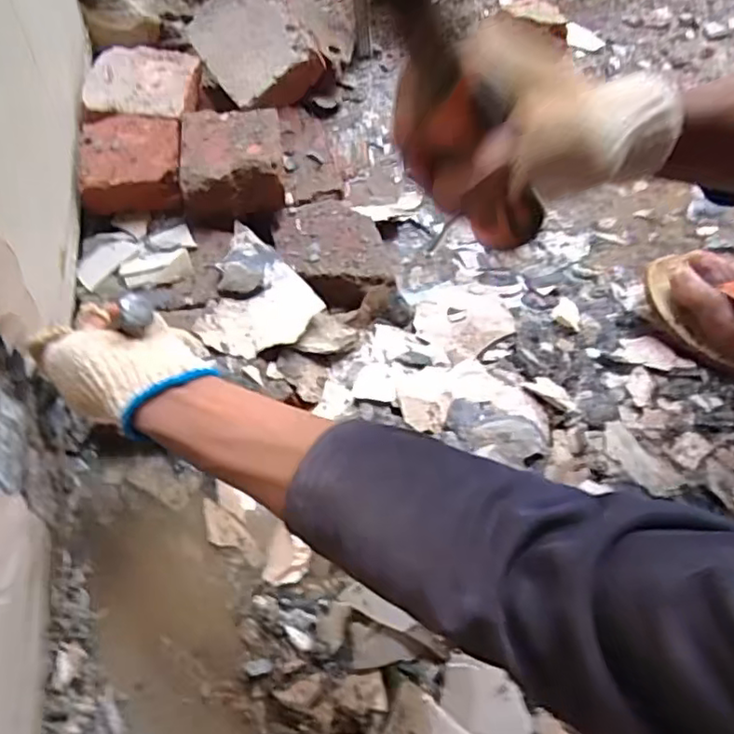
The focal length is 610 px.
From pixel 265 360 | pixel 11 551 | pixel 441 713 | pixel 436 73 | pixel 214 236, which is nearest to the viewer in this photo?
pixel 436 73

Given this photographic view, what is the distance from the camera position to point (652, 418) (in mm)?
583

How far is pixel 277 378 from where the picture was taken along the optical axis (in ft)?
1.794

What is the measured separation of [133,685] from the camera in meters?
0.441

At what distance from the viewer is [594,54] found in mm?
832

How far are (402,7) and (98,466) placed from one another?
455mm

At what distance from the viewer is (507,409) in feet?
1.843

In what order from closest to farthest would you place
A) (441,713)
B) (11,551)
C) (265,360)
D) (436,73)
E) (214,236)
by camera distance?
(436,73) → (11,551) → (441,713) → (265,360) → (214,236)

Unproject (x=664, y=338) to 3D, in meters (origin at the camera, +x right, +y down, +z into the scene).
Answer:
(0.262, -0.032, 0.623)

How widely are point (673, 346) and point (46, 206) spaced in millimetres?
607

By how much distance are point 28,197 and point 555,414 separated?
524 millimetres

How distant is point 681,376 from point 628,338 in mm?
51

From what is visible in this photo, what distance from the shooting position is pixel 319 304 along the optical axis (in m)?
0.574

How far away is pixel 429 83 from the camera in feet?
0.723

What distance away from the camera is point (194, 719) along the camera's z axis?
0.436 meters

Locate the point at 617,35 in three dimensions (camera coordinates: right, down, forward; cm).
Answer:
(32.4, -44.8, 85.3)

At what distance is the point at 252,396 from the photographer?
349 mm

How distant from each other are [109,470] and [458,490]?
1.133ft

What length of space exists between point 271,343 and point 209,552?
0.181 m

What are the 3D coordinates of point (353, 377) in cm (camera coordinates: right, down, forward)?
(-1.8, 0.7, 57.5)

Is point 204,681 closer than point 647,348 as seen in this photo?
Yes

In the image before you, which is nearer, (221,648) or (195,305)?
(221,648)
